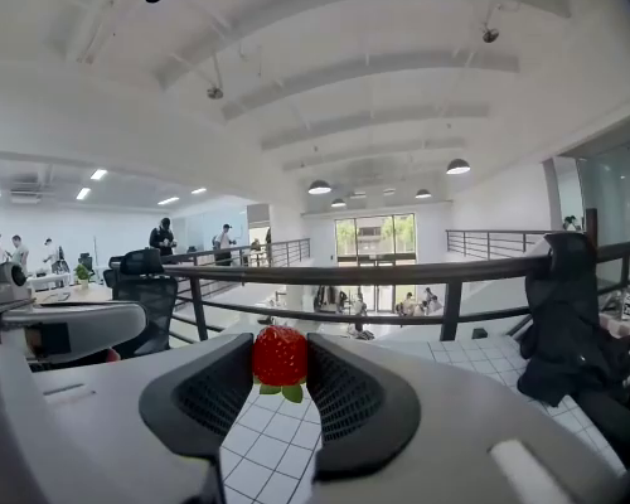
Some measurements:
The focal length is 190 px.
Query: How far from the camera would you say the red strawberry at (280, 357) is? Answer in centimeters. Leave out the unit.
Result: 9
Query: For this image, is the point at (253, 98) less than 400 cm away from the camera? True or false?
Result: true
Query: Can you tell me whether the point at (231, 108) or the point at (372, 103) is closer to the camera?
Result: point at (231, 108)
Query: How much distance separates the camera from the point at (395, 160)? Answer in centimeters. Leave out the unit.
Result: 522
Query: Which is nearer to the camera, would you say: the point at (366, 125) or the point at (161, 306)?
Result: point at (161, 306)
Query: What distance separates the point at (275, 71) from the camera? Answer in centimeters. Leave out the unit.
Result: 212
